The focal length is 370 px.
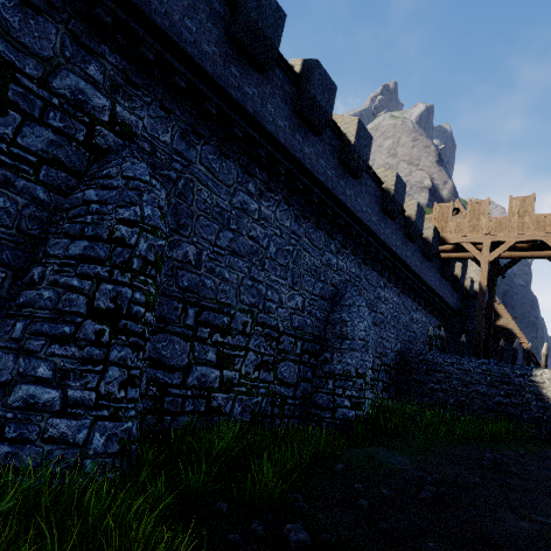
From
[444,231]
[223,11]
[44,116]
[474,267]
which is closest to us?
[44,116]

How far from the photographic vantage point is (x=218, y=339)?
10.2 m

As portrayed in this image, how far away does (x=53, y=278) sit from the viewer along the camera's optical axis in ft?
20.6

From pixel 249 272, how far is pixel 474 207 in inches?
653

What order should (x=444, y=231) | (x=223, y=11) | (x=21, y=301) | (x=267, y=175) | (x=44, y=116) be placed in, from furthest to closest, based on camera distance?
1. (x=444, y=231)
2. (x=267, y=175)
3. (x=223, y=11)
4. (x=44, y=116)
5. (x=21, y=301)

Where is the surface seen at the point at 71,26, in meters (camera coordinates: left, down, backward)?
(3.89, -4.74, -7.14)

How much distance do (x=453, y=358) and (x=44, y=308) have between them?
19.1m

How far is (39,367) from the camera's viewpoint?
568cm

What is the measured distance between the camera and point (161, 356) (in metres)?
8.80

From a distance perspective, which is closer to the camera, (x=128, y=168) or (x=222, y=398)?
(x=128, y=168)

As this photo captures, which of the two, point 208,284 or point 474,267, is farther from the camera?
point 474,267

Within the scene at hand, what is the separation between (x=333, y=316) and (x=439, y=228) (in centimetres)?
1174

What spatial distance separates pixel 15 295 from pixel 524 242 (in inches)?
913

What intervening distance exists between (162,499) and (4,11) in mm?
8348

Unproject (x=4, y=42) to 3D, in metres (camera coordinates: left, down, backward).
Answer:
(4.59, -3.93, -6.30)

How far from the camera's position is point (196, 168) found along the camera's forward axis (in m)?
9.52

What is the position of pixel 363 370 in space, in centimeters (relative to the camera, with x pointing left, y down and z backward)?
(-330, 359, -1403)

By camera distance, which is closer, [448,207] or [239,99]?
[239,99]

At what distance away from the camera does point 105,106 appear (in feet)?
25.2

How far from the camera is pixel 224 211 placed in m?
10.3

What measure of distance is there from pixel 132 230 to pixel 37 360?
2.62m

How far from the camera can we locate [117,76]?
7856mm

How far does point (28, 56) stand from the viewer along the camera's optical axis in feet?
21.6
